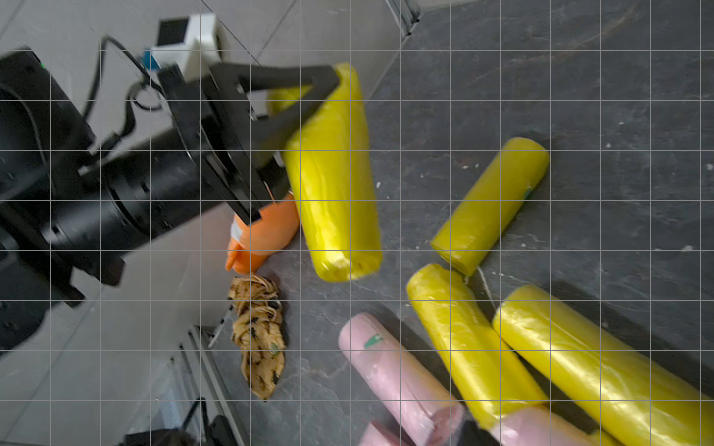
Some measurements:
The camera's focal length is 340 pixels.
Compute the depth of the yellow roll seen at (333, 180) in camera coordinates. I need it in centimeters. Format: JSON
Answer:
{"value_cm": 19.9}
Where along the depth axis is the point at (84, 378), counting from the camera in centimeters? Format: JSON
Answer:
{"value_cm": 54.4}
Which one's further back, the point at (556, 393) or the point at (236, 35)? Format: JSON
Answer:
{"value": "point at (236, 35)"}
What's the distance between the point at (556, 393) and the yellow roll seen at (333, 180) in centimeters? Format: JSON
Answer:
{"value_cm": 23.9}
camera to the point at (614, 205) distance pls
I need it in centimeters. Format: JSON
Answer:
{"value_cm": 32.2}
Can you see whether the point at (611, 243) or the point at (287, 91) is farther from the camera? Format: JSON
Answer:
{"value": "point at (611, 243)"}
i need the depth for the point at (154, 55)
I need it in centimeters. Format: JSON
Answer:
{"value_cm": 23.9}
